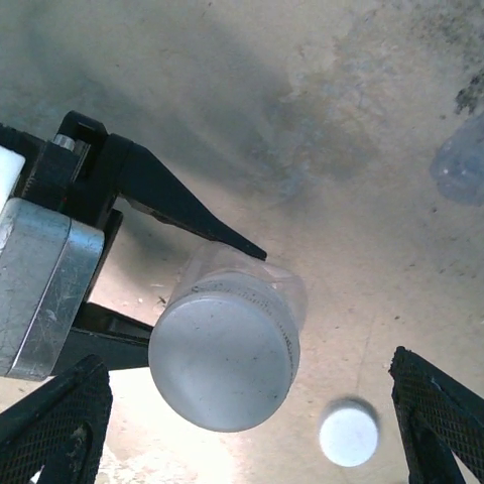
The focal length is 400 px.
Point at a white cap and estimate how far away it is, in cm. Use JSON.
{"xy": [348, 436], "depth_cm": 25.9}
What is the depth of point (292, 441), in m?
0.27
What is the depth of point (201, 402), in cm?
10.1
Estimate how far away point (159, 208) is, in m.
0.16
